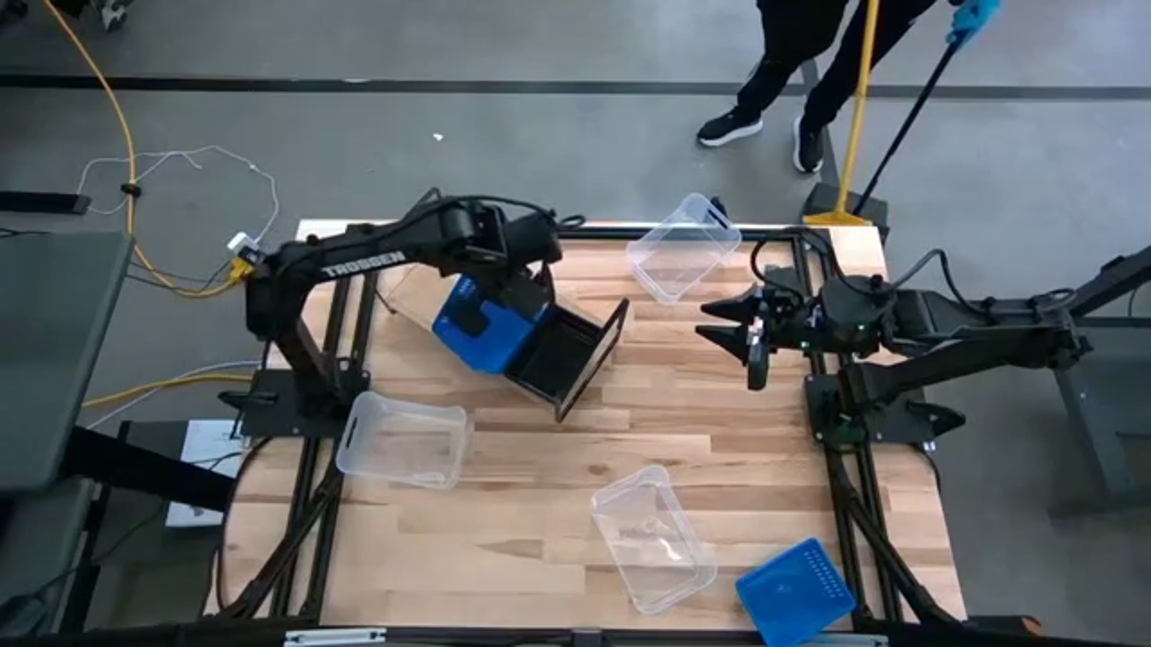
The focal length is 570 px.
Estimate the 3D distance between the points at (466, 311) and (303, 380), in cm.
28.5
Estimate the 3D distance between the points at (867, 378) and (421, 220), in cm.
70.5
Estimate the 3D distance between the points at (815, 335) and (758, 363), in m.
0.090
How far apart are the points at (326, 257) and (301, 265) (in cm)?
2.8
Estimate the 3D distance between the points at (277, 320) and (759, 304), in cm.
59.8
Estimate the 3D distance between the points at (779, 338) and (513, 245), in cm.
35.0
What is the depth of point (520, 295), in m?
0.786
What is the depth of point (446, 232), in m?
0.644
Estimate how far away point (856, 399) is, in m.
0.896
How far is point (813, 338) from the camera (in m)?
0.695
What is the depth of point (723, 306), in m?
0.769
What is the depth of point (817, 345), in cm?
69.9
